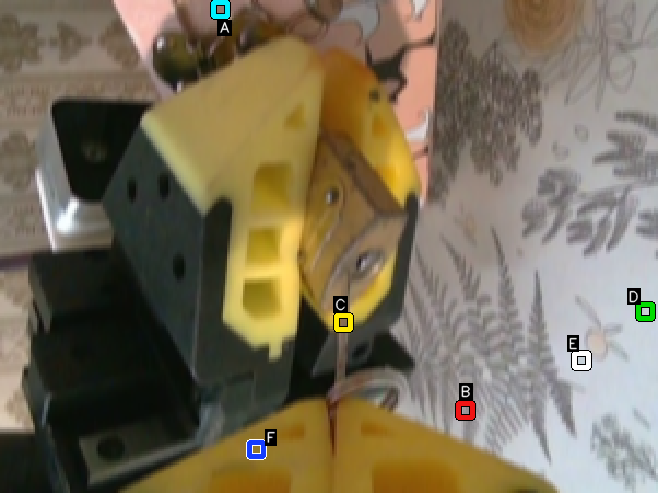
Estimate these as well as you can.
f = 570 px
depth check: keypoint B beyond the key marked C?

Yes.

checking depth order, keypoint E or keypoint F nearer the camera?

That's keypoint F.

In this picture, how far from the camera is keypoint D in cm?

It's about 14.0cm away.

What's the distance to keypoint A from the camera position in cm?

Keypoint A sits about 13.5cm away.

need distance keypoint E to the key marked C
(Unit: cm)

Roughly 7.8cm in a straight line.

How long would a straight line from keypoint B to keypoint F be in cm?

About 18.4cm, straight-line.

